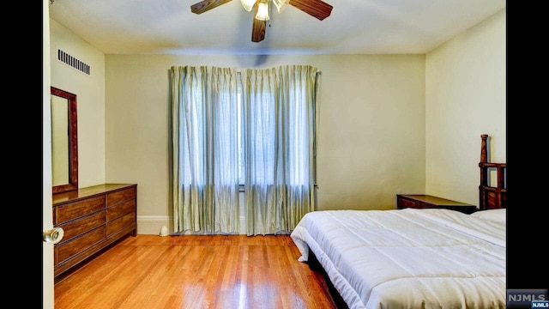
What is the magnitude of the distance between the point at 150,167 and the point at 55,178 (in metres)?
1.15

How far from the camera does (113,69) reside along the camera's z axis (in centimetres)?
391

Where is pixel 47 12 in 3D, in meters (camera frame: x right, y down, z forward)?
(-0.67, -0.42, 0.79)

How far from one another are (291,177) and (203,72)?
1.97 meters

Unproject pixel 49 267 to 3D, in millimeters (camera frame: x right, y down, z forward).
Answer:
(-701, 351, 836)

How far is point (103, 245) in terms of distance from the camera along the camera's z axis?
3.08m

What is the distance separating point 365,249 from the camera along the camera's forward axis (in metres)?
1.70

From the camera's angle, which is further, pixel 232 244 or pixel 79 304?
pixel 232 244

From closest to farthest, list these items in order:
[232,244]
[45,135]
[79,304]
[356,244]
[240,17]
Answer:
[45,135] → [356,244] → [79,304] → [240,17] → [232,244]

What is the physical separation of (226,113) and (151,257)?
2.06m

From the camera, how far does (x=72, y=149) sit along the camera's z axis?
3.25 metres

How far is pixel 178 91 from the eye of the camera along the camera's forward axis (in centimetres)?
385

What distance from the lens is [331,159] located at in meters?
4.00

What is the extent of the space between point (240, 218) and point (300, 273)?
1.50 m

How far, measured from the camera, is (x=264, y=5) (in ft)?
7.06

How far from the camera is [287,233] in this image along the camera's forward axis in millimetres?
3916

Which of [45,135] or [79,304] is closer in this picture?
[45,135]

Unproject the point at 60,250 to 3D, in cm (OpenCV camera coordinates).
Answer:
(-195, 87, 245)

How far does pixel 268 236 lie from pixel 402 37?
3.22 m

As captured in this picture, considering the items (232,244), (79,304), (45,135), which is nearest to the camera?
(45,135)

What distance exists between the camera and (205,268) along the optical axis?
2.80 meters

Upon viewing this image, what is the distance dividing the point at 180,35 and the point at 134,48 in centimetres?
85

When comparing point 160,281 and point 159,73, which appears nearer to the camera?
point 160,281
